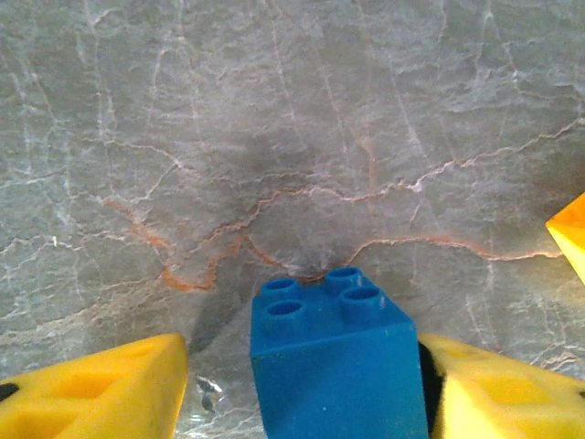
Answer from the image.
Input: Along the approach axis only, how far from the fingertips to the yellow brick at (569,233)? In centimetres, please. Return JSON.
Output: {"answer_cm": 1.5}
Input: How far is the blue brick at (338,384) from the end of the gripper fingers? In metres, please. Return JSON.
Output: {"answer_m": 0.026}
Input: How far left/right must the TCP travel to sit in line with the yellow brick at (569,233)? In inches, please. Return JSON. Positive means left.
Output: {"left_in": -2.8}
